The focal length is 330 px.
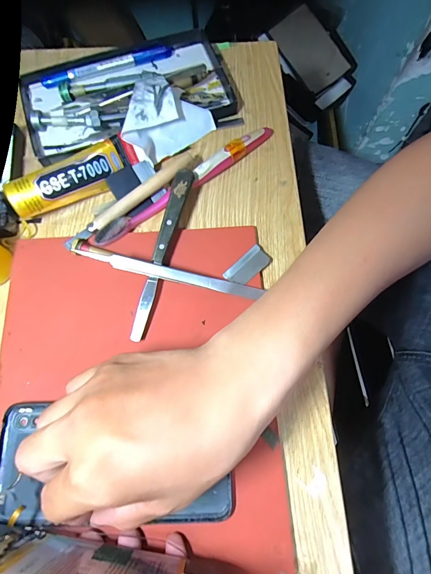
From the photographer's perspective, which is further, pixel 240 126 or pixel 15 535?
pixel 240 126

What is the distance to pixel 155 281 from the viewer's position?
0.255 meters

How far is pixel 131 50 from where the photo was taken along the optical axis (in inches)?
12.81

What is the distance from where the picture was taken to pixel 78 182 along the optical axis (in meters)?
0.273

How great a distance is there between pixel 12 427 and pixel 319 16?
82.6 cm

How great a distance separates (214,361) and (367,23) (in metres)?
0.693

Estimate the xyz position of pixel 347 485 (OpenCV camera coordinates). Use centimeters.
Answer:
(13.5, 20.2, 33.7)

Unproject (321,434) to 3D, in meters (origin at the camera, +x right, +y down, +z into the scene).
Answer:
(0.076, 0.106, 0.238)

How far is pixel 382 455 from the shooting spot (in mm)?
358

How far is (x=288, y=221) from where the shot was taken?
291 mm

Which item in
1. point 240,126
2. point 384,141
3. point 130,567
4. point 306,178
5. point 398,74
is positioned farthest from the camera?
point 384,141

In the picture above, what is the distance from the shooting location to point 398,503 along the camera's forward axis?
32.3cm

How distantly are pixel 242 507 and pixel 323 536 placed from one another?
5.6 centimetres

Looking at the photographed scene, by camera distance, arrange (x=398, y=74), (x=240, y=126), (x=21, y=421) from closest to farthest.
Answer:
(x=21, y=421) < (x=240, y=126) < (x=398, y=74)

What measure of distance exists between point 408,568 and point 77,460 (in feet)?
1.069

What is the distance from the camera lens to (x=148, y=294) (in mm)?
254

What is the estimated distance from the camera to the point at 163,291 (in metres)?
0.257

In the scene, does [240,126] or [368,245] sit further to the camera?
[240,126]

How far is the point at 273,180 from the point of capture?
30.4 cm

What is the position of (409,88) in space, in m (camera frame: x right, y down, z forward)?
(0.320, -0.327, 0.546)

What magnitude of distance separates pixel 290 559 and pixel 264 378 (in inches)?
5.13

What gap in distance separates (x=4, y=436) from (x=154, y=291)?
0.141 m

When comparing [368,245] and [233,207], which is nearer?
[368,245]
